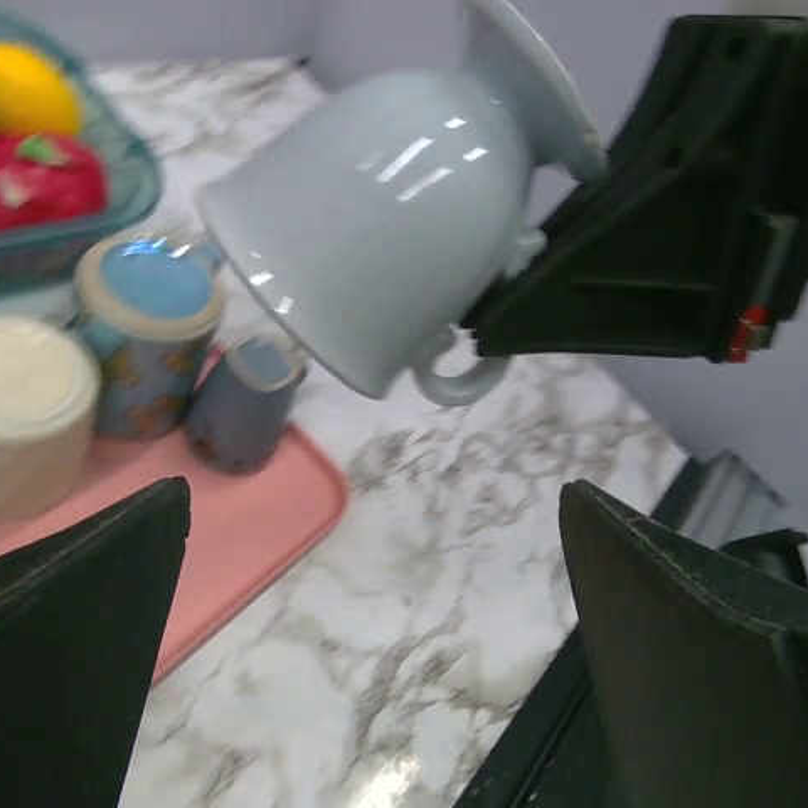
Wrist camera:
1. Which way is the pink plastic tray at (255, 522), left or right of the gripper jaws?
left
2. How far to the side of the end effector does the mug at (239, 408) lie (centimeters)?
9 left
